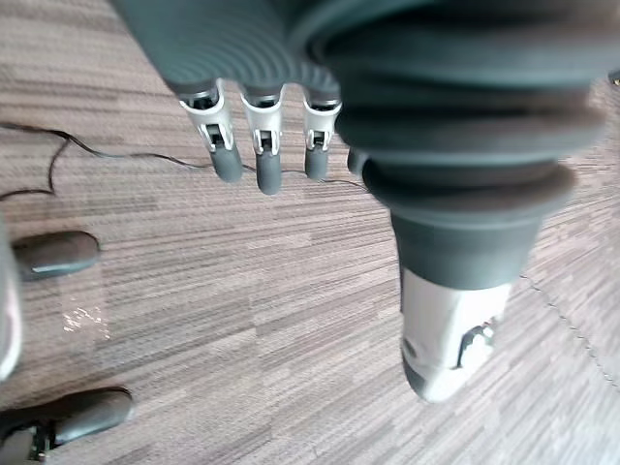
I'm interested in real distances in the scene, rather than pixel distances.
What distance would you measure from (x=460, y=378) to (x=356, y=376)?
0.785 meters

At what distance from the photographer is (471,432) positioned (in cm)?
107.1

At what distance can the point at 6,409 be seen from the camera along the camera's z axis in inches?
16.76

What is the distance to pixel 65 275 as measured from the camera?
484mm

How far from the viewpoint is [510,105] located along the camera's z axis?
45 millimetres

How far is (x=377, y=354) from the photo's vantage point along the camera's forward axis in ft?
2.752

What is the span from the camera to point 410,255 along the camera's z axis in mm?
70

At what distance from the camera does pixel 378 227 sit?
87.1 centimetres

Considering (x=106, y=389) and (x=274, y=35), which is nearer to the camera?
(x=274, y=35)

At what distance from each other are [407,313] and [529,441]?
1.815 m

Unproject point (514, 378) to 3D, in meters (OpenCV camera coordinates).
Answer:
(0.864, 0.605, 1.287)

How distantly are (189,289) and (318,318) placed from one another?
31.5 centimetres

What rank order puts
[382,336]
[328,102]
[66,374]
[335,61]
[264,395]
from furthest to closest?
[382,336], [264,395], [66,374], [328,102], [335,61]

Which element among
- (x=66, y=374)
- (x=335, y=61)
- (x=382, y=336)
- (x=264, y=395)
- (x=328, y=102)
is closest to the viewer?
(x=335, y=61)

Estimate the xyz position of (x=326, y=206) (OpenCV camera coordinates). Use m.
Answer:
(0.025, -0.088, 0.772)

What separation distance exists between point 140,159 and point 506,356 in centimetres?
148.0

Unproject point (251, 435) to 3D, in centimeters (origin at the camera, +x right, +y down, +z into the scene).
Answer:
(-13.9, 41.1, 62.0)

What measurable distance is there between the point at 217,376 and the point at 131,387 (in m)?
0.147

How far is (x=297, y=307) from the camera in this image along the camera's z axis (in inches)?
27.71

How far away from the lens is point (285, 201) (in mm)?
702

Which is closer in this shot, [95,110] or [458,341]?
[458,341]

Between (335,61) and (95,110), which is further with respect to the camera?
(95,110)

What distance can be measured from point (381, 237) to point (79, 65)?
761 mm
